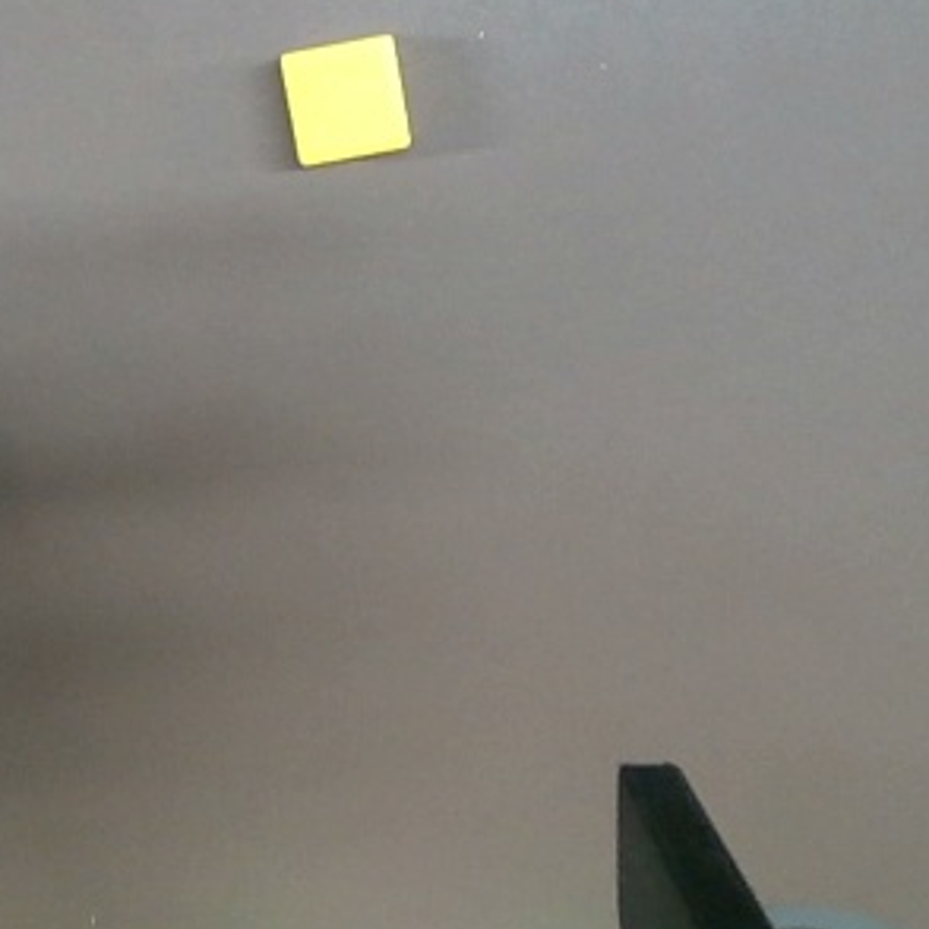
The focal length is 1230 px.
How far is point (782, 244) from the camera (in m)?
0.581
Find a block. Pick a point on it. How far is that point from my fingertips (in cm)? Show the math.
Where the fingertips would meet: at (259, 788), depth ~ 16.4 cm
Block: at (349, 115), depth ~ 53.5 cm
Ahead = object depth - fingertip depth = 53.5 - 16.4 = 37.1 cm
Right of the fingertips ~ 1.5 cm
Down from the fingertips ~ -15.9 cm
Distance = sqrt(ahead**2 + right**2 + down**2) = sqrt(37.1**2 + 1.5**2 + (-15.9)**2) = 40.4 cm
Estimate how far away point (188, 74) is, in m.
0.577
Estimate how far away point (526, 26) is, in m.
0.564
